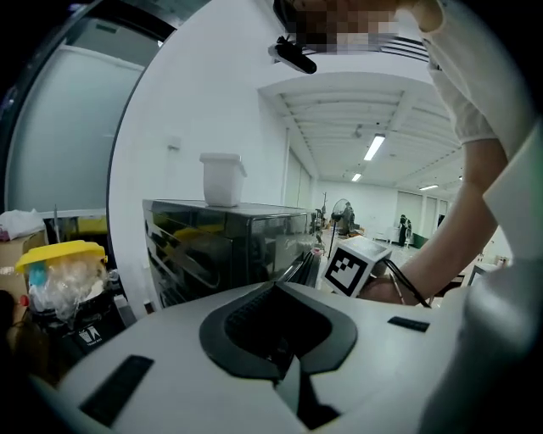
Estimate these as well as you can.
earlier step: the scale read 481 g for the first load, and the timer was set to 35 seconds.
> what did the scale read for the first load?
481 g
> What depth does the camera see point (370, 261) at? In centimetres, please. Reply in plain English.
About 12 cm from the camera.
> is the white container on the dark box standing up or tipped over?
standing upright
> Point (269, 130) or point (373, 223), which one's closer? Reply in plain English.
Point (269, 130) is closer.
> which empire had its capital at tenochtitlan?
the aztec empire
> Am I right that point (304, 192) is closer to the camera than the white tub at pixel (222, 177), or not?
No
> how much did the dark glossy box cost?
i can't tell its price from a photo.
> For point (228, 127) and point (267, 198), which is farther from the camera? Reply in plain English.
Point (267, 198), I'd say.
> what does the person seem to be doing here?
probably handling or setting up gripper gear
